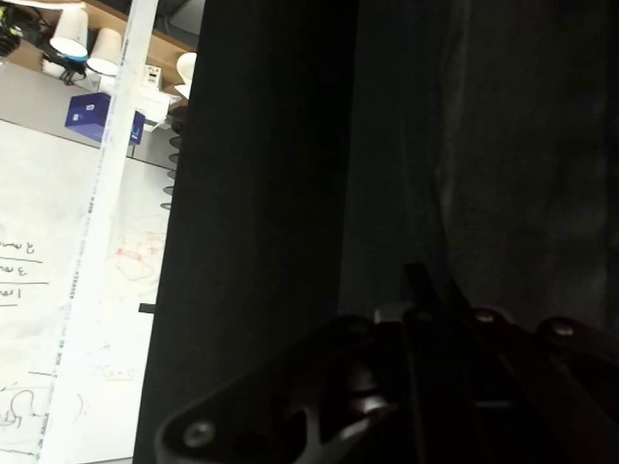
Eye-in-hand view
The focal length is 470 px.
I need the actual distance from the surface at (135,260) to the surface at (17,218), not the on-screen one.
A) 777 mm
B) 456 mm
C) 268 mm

B) 456 mm

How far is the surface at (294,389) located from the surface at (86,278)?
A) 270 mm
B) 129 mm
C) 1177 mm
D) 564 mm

D) 564 mm

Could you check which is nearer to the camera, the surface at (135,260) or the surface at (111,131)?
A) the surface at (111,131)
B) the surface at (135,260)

A) the surface at (111,131)

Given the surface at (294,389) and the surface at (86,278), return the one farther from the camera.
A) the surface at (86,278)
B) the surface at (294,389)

A) the surface at (86,278)

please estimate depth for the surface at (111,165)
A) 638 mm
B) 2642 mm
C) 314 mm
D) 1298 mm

A) 638 mm

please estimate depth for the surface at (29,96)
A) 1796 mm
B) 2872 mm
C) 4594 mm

A) 1796 mm

